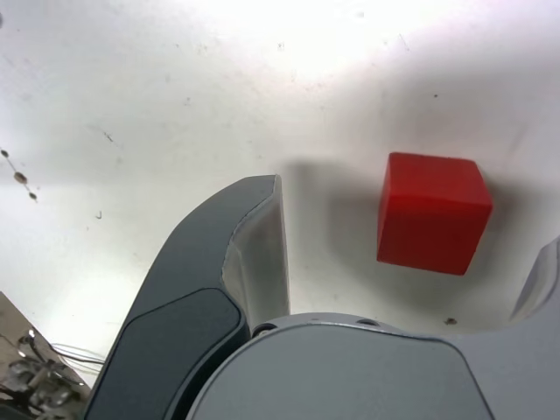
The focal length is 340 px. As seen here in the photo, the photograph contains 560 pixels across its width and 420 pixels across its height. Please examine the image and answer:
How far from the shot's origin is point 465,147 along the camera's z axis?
6.35 inches

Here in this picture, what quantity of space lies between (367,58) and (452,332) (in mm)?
191

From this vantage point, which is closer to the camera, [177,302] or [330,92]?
[177,302]

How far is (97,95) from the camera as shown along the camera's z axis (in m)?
0.200

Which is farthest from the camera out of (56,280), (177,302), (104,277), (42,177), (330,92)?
(56,280)

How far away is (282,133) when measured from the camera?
0.599 feet

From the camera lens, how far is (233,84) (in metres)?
0.174

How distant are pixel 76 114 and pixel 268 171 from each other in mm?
127

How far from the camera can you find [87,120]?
0.697 ft

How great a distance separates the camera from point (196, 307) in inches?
2.83

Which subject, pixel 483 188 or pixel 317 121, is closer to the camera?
pixel 483 188

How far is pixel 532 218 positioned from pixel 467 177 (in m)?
0.053

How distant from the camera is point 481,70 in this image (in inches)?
5.58

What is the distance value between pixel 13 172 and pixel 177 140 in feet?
0.507

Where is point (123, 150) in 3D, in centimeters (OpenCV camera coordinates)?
(-9.9, -3.9, 21.8)

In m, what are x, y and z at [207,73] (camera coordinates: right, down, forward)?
(-0.036, -0.070, 0.174)

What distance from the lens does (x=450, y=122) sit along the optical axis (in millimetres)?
157

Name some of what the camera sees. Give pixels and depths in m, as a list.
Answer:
- red cube (434, 213): 0.142 m
